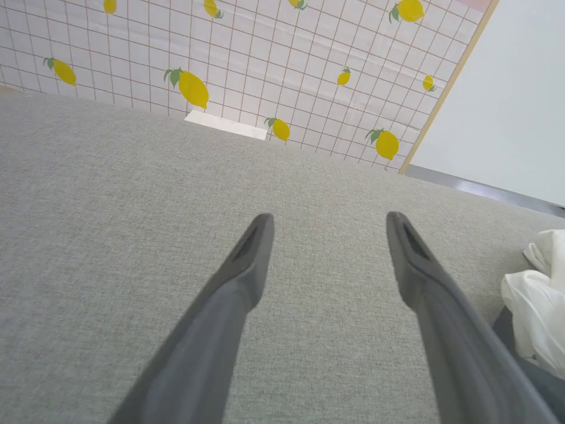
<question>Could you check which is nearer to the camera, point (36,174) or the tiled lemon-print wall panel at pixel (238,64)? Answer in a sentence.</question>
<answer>Point (36,174) is closer to the camera.</answer>
